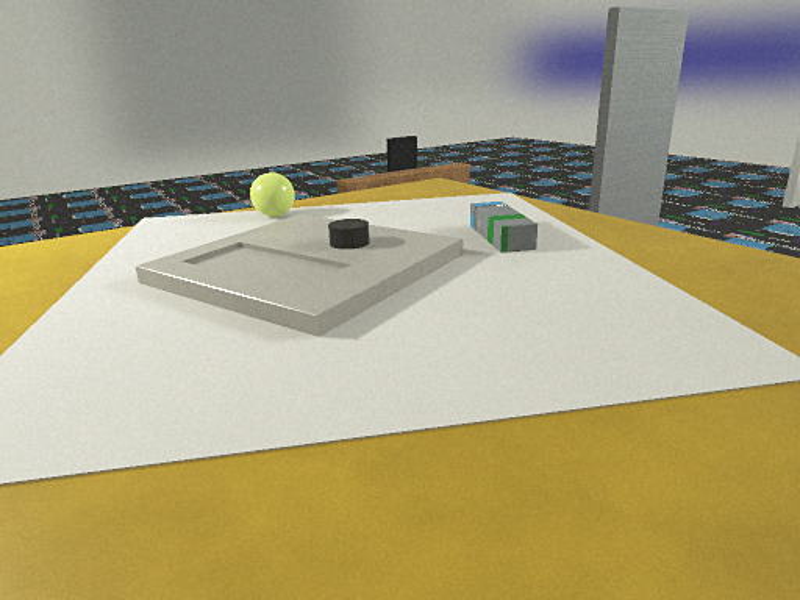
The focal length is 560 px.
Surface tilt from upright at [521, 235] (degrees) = 0
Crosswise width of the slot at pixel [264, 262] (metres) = 0.05
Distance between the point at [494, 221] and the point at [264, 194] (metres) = 0.23
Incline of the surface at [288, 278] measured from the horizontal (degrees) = 4
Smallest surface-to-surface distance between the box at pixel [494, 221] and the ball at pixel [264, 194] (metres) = 0.18
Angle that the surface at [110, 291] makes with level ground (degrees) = 0
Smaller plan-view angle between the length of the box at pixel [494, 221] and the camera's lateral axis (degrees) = 80
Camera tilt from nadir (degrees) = 68
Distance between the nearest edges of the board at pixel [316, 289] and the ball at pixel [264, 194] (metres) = 0.04
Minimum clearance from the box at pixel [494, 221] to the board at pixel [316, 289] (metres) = 0.03
